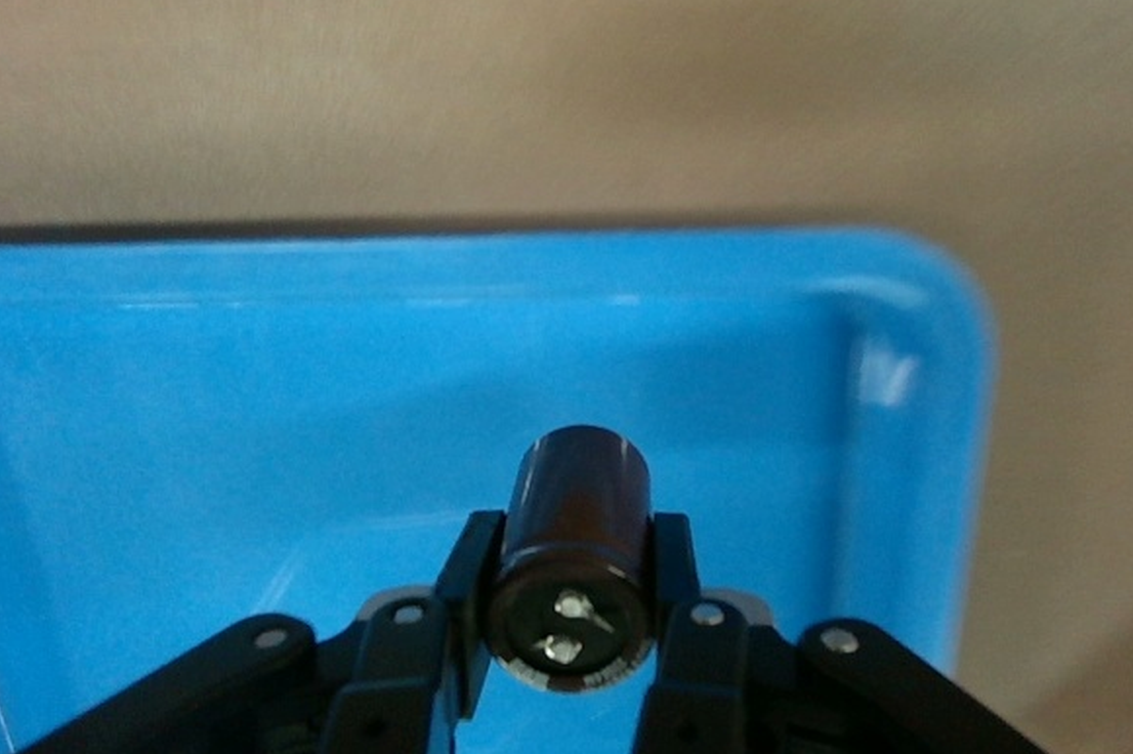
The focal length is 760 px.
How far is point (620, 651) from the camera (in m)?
0.125
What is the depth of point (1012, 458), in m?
0.230
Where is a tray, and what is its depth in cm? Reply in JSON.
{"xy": [284, 407], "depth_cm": 22.2}
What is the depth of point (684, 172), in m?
0.203
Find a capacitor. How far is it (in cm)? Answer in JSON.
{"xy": [575, 530], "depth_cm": 13.0}
